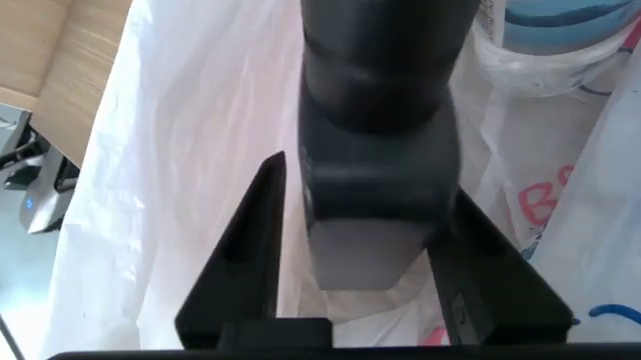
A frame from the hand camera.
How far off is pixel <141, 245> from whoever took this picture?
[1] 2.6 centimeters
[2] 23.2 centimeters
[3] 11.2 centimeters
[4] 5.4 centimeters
3
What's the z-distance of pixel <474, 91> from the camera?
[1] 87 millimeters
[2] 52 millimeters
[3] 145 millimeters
3
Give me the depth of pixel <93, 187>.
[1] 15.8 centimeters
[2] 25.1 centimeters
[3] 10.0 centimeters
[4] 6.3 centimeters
3
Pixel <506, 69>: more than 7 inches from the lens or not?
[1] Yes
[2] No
2
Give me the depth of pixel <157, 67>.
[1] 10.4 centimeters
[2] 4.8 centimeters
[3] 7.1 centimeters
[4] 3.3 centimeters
1
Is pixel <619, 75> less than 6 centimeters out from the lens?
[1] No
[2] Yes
1
